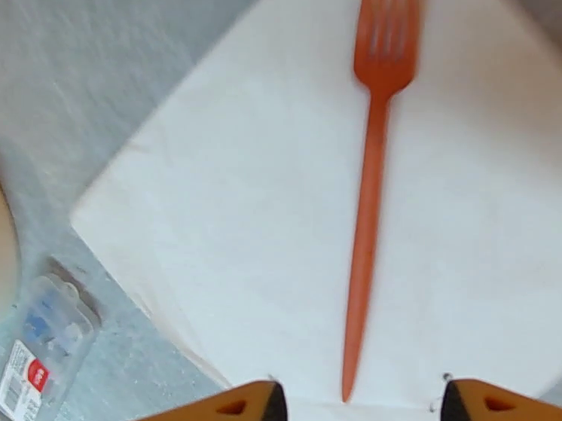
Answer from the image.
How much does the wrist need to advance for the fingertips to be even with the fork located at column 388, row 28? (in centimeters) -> around 12.1 cm
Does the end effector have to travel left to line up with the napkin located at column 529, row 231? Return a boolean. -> false
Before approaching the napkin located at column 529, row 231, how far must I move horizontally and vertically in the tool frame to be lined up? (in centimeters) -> 6.5 cm to the right, 3.2 cm down
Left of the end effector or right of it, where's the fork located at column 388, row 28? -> right
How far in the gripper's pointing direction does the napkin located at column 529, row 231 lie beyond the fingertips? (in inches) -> around 3.5 in
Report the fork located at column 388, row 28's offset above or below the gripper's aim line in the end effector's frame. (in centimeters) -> 3.6 cm up
